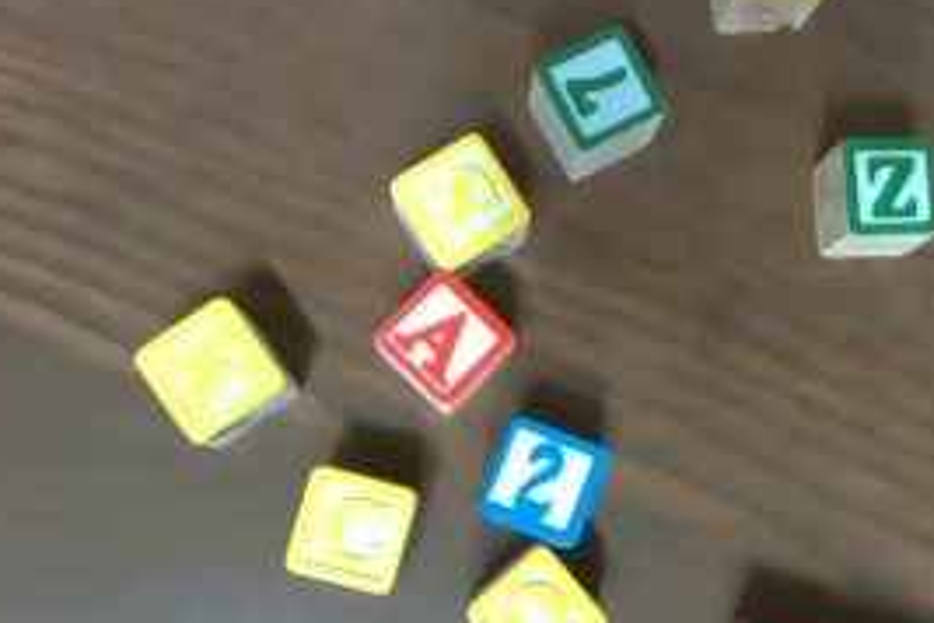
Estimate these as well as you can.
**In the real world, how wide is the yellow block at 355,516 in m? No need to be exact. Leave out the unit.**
0.03

